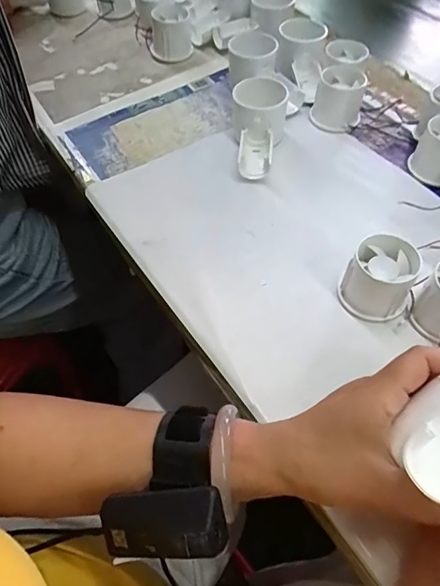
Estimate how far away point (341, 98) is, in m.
0.487
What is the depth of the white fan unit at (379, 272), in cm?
36.6
